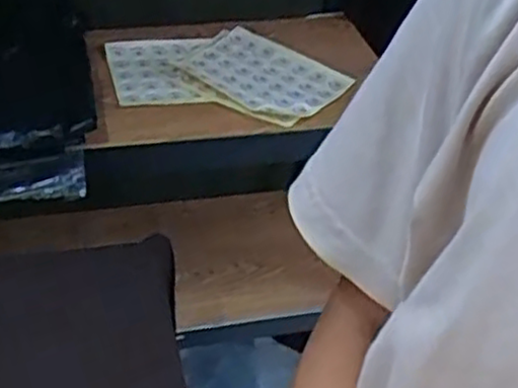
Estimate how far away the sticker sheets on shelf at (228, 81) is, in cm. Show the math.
Edge pixels: (104, 48), (354, 81)
Real size ≈ 34.7 cm
Size in the image = √((354 - 104)² + (81 - 48)²) = 252 px
Focal length ≈ 730 px
Distance from the camera = focal length × real size / size in the image = 730 × 34.7 / 252 = 100.5 cm
